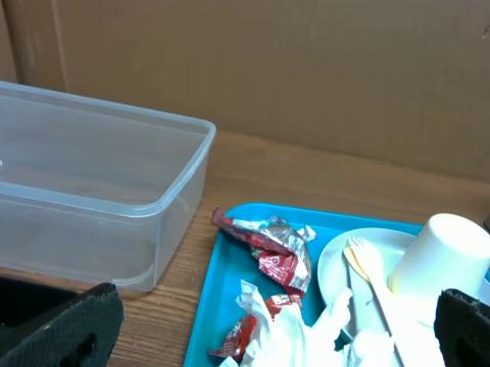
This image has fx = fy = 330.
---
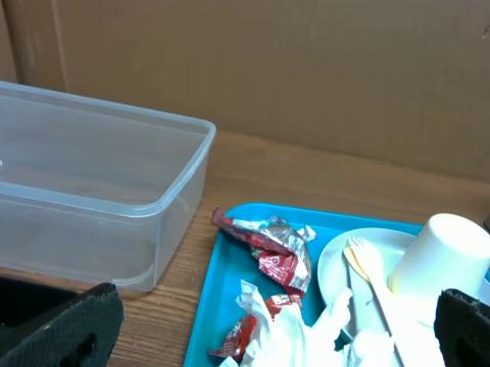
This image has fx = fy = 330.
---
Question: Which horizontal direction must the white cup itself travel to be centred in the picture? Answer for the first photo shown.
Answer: Left

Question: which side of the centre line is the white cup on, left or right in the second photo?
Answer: Right

